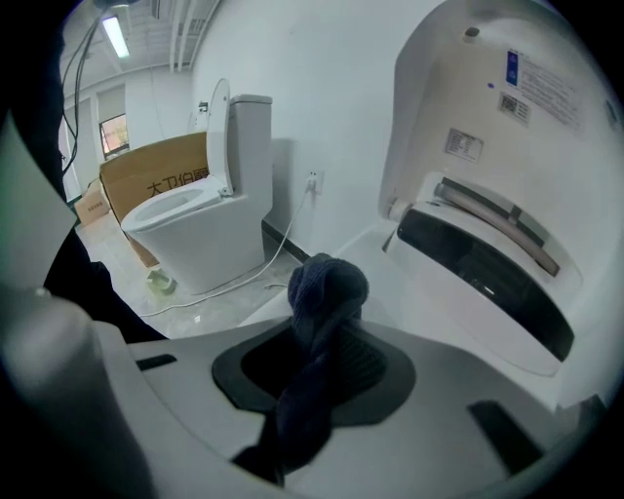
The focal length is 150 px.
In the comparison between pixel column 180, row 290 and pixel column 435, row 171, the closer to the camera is pixel column 435, row 171.
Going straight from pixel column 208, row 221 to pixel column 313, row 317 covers 50.7 centimetres.
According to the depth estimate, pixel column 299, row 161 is 51.8 centimetres from the camera.
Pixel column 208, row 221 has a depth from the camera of 42.9 centimetres.
